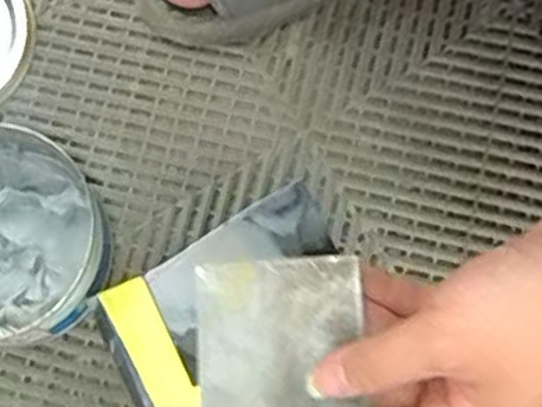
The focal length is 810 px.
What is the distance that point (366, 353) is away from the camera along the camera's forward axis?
330 millimetres

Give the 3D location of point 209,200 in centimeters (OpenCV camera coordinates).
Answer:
(-4.9, -0.2, 63.8)

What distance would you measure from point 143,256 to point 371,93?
0.221 metres

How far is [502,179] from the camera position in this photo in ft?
2.082

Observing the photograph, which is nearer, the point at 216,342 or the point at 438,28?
the point at 216,342

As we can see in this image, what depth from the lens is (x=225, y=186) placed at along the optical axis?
0.641 m

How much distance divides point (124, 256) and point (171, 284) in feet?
0.266

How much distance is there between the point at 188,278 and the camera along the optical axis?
565 mm

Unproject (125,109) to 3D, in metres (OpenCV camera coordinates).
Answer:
(-0.119, -0.077, 0.658)

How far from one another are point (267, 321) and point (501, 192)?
32.8 cm

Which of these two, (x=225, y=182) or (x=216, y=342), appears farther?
(x=225, y=182)

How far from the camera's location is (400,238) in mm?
629

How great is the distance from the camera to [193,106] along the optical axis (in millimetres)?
660

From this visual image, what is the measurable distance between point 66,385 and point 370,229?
0.260 metres

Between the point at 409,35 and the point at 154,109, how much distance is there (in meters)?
0.211

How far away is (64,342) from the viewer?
24.00 inches

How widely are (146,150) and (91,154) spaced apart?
45 mm

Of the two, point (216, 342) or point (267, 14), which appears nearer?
point (216, 342)

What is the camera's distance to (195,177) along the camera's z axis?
2.112 feet

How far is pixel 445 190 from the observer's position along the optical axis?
2.090ft

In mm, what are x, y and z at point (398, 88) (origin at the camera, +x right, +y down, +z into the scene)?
(99, -91, 657)
